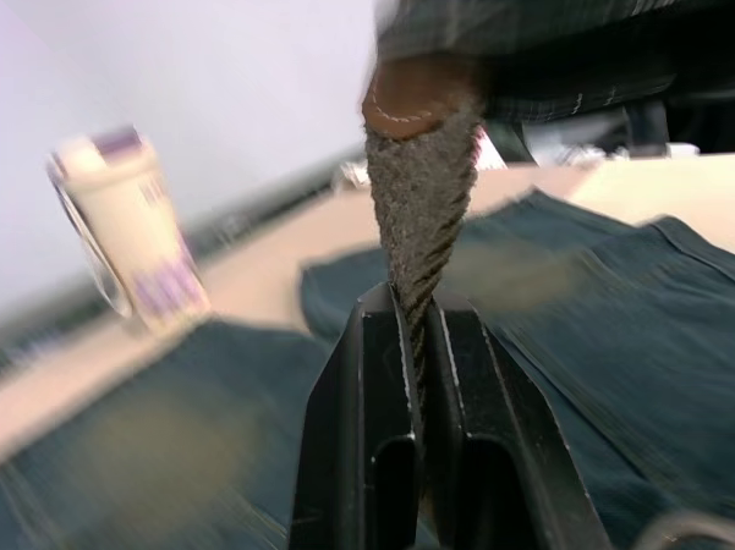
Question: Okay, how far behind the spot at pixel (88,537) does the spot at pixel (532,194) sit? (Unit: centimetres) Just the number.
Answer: 26.6

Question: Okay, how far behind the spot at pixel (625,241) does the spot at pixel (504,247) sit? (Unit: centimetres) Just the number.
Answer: 5.8

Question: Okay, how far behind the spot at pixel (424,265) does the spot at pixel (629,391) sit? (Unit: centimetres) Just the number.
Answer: 16.8

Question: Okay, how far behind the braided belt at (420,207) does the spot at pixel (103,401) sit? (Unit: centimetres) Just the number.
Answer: 28.5

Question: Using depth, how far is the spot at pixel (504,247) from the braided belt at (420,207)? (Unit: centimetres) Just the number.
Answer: 37.1

